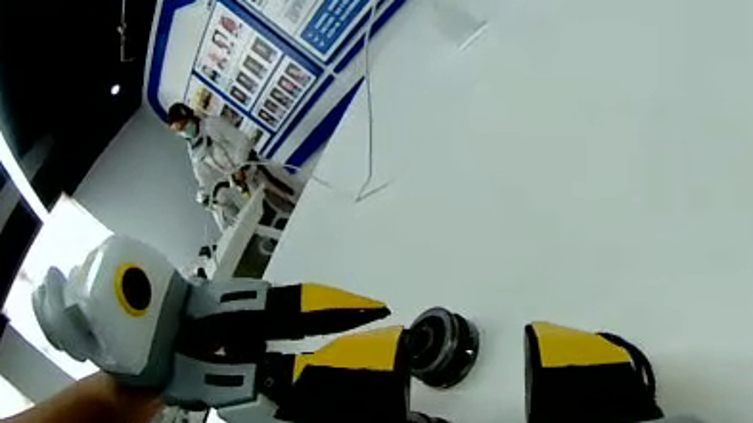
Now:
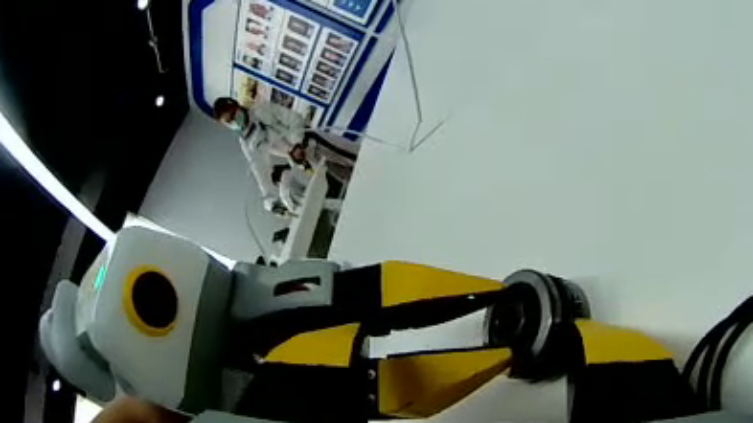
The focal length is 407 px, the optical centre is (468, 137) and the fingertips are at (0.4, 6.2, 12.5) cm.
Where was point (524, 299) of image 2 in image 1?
[434, 327]
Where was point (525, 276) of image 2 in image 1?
[438, 312]
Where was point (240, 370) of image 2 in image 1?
[187, 356]
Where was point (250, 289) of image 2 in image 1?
[201, 295]
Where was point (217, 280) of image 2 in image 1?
[178, 283]
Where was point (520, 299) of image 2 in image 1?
[431, 326]
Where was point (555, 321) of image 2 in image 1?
[452, 346]
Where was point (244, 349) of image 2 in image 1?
[195, 340]
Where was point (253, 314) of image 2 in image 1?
[203, 314]
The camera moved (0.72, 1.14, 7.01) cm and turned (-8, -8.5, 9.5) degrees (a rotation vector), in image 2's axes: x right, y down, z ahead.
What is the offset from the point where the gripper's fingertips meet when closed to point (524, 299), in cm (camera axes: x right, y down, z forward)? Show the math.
Match in image 1: (434, 327)
Lens distortion: too large to triangulate
Estimated depth ≈ 13.3 cm
Right of the camera ≈ 1.9 cm
Down from the camera ≈ 5.7 cm
From the fingertips = (right, down, depth) − fingertips = (1.9, 5.7, 13.3) − (0.4, 6.2, 12.5) = (1.5, -0.5, 0.8) cm
Is that point where the fingertips would close? maybe
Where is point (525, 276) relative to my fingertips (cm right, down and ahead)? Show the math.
Match in image 1: (438, 312)
Lens distortion: too large to triangulate
Estimated depth ≈ 13.9 cm
Right of the camera ≈ 2.1 cm
Down from the camera ≈ 5.0 cm
From the fingertips = (right, down, depth) − fingertips = (2.1, 5.0, 13.9) − (0.4, 6.2, 12.5) = (1.7, -1.2, 1.4) cm
Is that point where the fingertips would close? maybe
